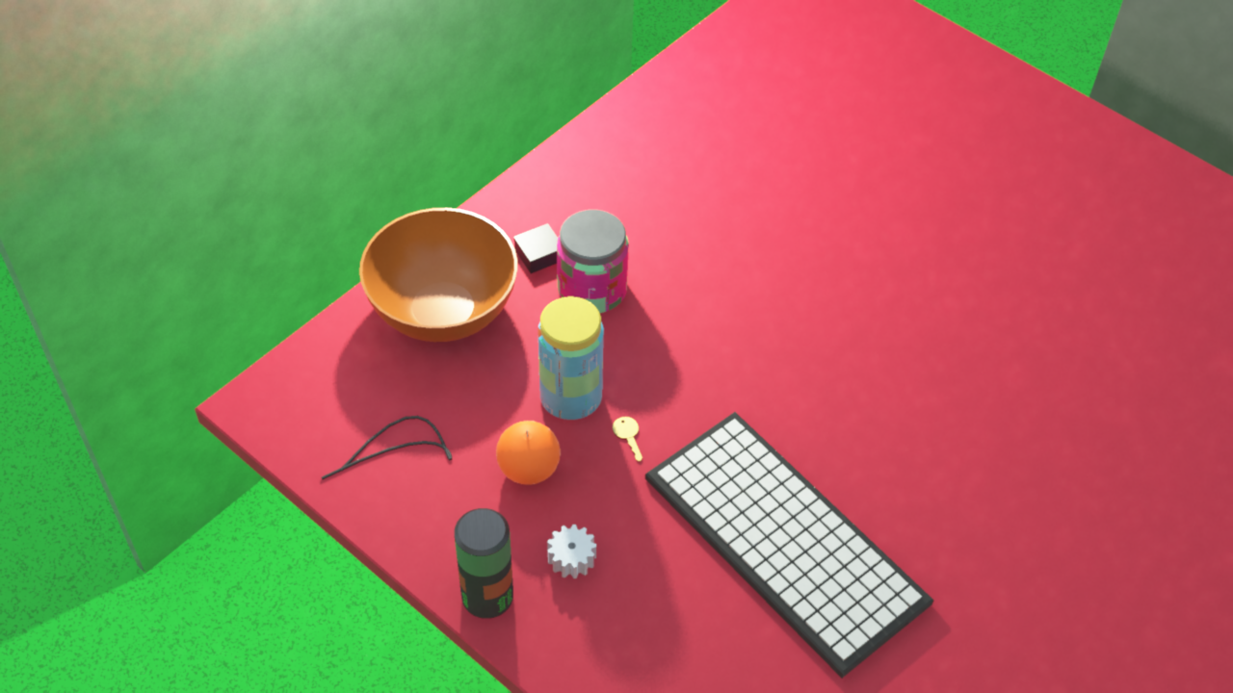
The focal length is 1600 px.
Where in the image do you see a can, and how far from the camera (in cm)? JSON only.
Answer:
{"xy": [485, 562], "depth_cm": 152.0}

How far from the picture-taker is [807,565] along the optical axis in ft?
5.38

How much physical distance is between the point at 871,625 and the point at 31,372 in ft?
5.54

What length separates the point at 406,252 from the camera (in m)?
1.86

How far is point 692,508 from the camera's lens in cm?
168.2

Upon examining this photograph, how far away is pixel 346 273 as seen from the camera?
2449 millimetres

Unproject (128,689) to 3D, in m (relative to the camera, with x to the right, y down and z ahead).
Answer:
(-0.722, 0.508, 2.364)

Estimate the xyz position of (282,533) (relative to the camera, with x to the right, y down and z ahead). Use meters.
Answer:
(-0.529, 0.297, 2.531)

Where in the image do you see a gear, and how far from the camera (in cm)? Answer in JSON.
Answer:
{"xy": [571, 551], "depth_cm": 163.7}

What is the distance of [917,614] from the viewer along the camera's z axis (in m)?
1.62

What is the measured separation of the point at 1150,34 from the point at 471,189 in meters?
1.14

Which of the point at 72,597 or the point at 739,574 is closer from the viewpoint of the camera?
the point at 739,574

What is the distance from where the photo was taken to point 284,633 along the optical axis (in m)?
2.42

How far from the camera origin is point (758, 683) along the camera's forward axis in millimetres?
1577

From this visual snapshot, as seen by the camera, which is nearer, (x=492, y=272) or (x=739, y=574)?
(x=739, y=574)

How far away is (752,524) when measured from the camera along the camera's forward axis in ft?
5.49

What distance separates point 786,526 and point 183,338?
0.98 m

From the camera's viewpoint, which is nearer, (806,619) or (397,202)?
(806,619)

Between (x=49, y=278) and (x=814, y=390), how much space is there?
3.082 feet
